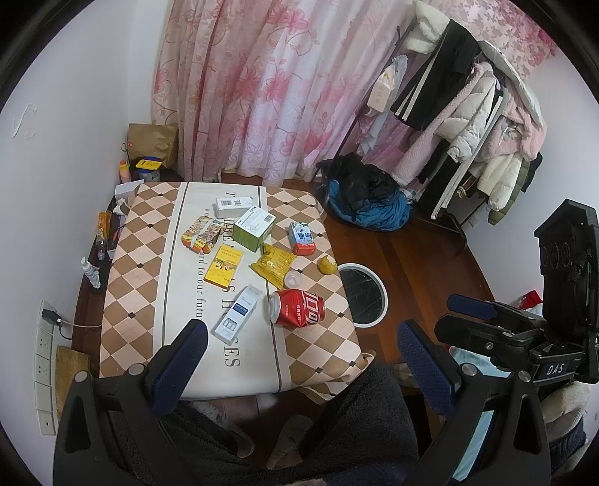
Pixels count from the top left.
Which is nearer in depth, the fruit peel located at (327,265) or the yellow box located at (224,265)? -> The yellow box
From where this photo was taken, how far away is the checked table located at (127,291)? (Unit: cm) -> 38.3 cm
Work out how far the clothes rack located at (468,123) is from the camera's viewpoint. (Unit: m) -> 0.761 m
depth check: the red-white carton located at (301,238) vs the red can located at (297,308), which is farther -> The red-white carton
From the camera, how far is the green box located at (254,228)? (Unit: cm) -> 51.6 cm
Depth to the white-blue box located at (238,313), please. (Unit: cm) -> 41.4 cm
